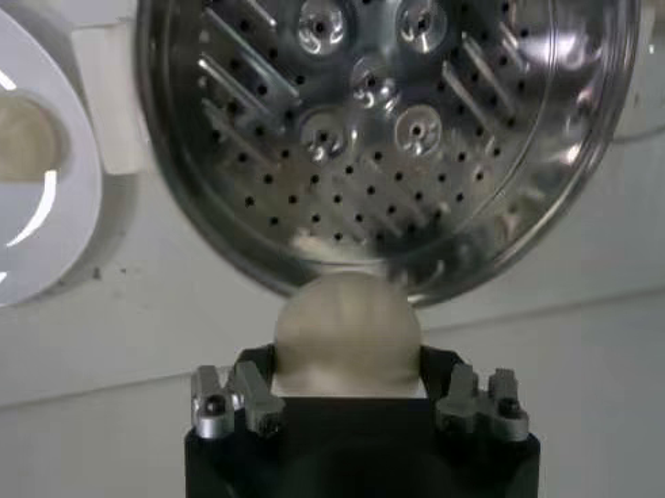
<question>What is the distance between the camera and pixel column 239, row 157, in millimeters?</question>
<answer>318 millimeters</answer>
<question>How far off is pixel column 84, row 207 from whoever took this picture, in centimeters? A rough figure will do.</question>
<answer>44 centimeters</answer>
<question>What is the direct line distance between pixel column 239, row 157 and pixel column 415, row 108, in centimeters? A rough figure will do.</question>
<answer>13 centimeters</answer>
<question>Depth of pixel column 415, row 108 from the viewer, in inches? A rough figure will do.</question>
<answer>13 inches</answer>
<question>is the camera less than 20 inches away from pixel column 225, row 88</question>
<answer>Yes</answer>
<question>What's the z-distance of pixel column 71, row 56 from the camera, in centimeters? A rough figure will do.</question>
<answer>39 centimeters</answer>
